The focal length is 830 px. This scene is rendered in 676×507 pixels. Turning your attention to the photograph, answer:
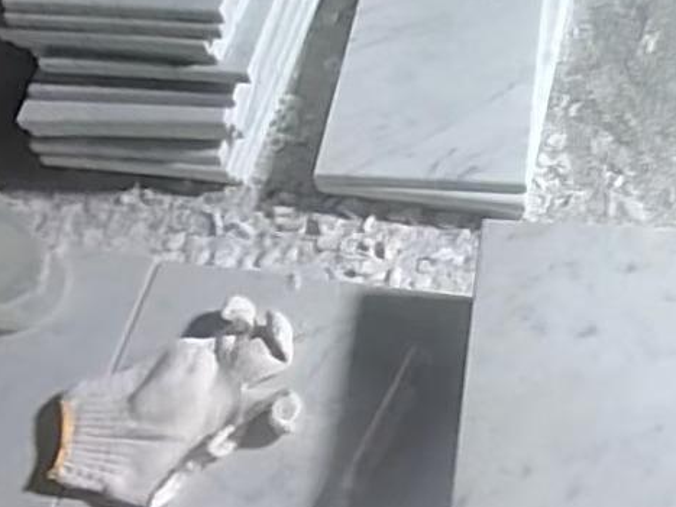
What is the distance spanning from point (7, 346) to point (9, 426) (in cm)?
6.1

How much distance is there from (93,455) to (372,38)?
37.8 cm

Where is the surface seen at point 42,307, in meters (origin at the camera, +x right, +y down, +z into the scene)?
(-0.202, 0.039, 0.602)

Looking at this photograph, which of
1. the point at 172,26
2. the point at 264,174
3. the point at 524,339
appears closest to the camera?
the point at 524,339

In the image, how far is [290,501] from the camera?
493 millimetres

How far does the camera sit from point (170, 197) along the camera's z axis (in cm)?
66.5

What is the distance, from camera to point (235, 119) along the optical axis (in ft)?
2.00

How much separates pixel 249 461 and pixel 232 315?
99mm

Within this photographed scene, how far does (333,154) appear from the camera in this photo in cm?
61.3

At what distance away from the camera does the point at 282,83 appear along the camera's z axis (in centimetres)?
71.5

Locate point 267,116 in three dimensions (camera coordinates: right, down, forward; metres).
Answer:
(-0.055, -0.109, 0.691)

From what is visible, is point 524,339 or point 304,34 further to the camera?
point 304,34

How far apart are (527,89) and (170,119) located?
261 millimetres

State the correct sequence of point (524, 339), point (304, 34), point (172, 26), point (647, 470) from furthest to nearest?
point (304, 34)
point (172, 26)
point (524, 339)
point (647, 470)

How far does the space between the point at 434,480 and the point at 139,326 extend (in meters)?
0.24

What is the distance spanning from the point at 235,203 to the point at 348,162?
100 mm

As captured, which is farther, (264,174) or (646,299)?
(264,174)

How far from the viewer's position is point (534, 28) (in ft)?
2.15

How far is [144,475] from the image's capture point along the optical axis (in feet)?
1.67

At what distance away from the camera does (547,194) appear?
606 millimetres

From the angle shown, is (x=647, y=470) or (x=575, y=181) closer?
(x=647, y=470)

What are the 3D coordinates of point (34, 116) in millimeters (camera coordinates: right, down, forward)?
(-214, -95, 634)

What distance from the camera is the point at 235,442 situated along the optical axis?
0.52 meters
